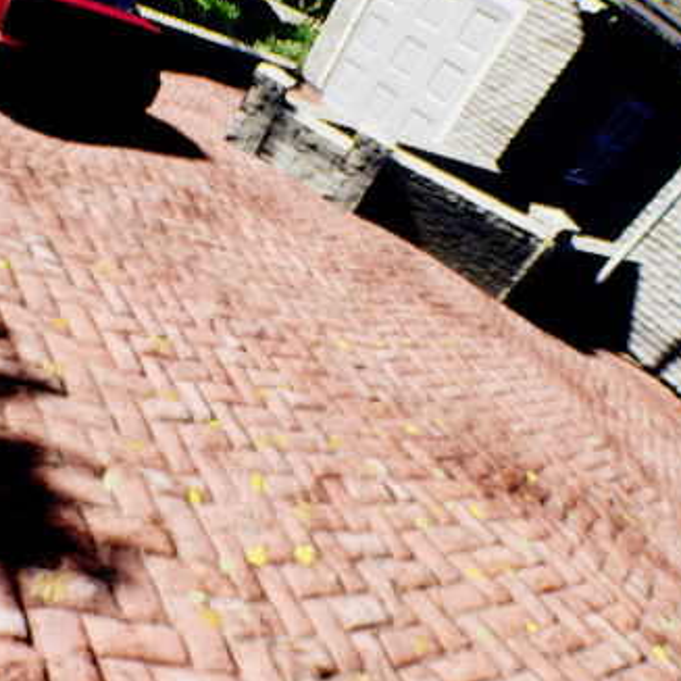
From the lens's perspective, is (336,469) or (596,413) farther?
(596,413)

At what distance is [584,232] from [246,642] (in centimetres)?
1335

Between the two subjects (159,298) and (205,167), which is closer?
(159,298)

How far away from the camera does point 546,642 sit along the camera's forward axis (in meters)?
4.01

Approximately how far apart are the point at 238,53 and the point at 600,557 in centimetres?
1098

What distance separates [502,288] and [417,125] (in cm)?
507

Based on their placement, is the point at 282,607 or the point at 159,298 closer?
the point at 282,607

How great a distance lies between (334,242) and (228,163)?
153 centimetres

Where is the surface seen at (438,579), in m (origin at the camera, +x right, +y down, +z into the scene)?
(0.49, 1.28, 3.84)

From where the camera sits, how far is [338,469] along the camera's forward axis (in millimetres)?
4073

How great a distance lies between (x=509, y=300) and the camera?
8449mm

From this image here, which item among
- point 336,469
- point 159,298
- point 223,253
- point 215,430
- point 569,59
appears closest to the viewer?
point 215,430

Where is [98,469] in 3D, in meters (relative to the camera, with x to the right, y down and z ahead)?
(-1.16, 0.62, 3.07)

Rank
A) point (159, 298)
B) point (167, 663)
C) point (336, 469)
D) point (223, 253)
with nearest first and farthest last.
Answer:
1. point (167, 663)
2. point (336, 469)
3. point (159, 298)
4. point (223, 253)

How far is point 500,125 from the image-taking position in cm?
1111

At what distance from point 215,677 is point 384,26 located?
12534 mm

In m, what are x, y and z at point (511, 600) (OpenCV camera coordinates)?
(0.91, 1.45, 4.10)

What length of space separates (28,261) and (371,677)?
119 inches

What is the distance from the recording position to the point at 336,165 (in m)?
7.65

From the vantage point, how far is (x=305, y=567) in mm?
3349

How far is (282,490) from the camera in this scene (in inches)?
145

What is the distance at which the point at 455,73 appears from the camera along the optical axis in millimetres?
11720

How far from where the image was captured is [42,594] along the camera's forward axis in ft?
8.11
